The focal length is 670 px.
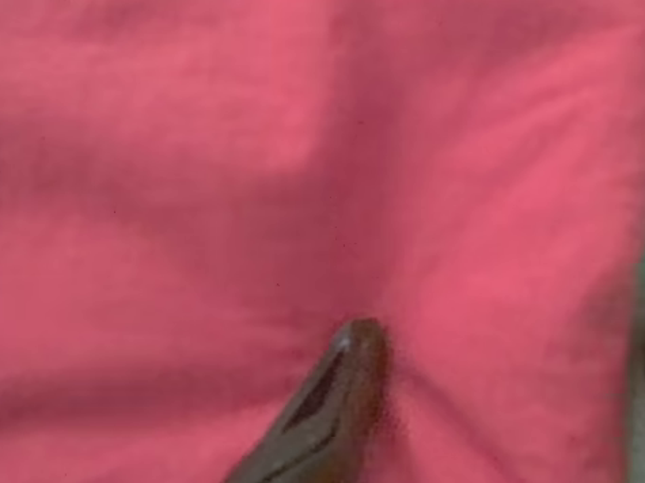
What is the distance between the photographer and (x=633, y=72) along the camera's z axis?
8.9 centimetres

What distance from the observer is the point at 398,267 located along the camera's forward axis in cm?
10.3

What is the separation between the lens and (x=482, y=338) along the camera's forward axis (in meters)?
0.088

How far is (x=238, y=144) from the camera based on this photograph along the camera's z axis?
104 millimetres

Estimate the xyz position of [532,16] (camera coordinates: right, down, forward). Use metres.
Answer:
(0.031, -0.034, 0.097)

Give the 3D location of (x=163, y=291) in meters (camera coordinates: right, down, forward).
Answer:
(-0.022, 0.007, 0.107)

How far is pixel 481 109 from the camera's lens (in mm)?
100

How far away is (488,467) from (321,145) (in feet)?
0.169

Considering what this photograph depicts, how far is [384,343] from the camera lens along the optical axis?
102 millimetres

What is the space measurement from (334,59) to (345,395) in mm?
49

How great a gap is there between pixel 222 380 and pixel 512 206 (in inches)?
1.91

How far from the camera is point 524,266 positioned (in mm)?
87

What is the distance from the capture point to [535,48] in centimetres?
9.7

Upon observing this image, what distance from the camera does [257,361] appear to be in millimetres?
102

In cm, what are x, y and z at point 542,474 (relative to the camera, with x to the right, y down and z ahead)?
(2.7, 2.9, 7.9)
